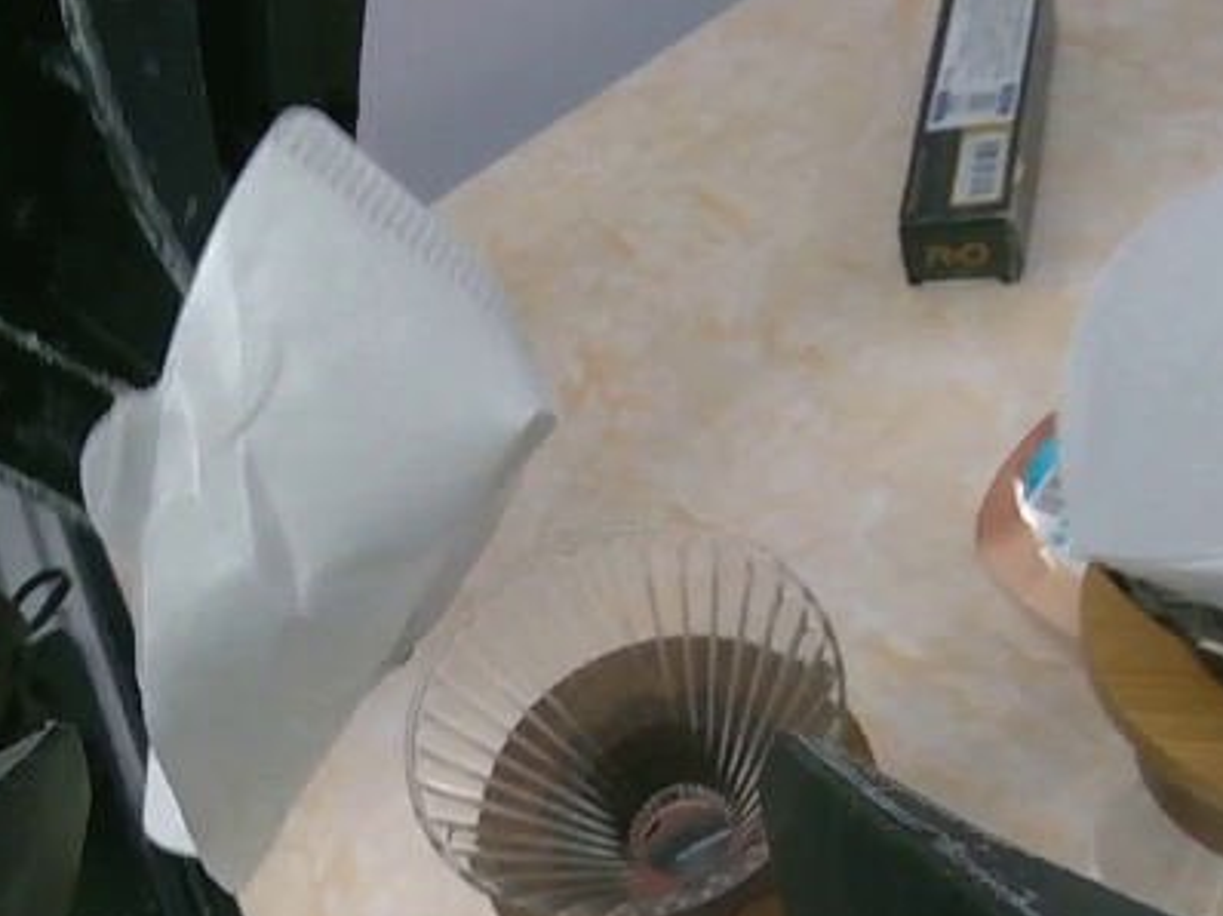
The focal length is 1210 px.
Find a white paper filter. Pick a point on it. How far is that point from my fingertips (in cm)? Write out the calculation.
Where the fingertips would meet: at (424, 761), depth ≈ 14.9 cm
White paper filter: at (293, 502), depth ≈ 14.2 cm
Forward = object depth - fingertip depth = 14.2 - 14.9 = -0.7 cm
Right of the fingertips ≈ -1.5 cm
Down from the fingertips ≈ -3.1 cm
Distance = √(forward² + right² + down²) = √((-0.7)² + (-1.5)² + (-3.1)²) = 3.5 cm
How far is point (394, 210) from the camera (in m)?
0.142
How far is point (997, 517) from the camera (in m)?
0.423
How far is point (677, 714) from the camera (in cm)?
30.6
